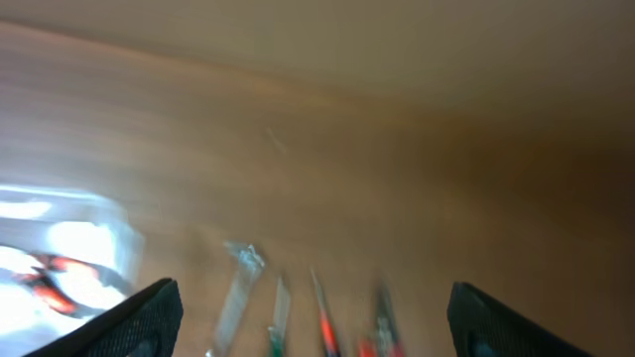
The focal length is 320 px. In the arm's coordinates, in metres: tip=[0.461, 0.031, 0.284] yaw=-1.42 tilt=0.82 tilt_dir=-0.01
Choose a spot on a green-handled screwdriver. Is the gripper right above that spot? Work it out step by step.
Green-handled screwdriver: pixel (283, 297)
Spot straight below the gripper: (272, 303)
Error right in the picture ≈ 0.012 m
Error up in the picture ≈ 0.006 m
Picture right, in the arm's axes = (cos(yaw), sin(yaw)) = (cos(-1.42), sin(-1.42)) = (0.150, -0.989)
Picture up, in the arm's axes = (-sin(yaw), cos(yaw)) = (0.989, 0.150)
Move = error right × picture right + error up × picture up = 0.012 × (0.150, -0.989) + 0.006 × (0.989, 0.150) = (0.008, -0.011) m
Target = tip + move = (0.461, 0.031) + (0.008, -0.011) = (0.469, 0.020) m
Distance to move = √(0.008² + (-0.011)²) = 0.014 m
Lined up (within 0.02 m)? 0.014 < 0.02, so yes
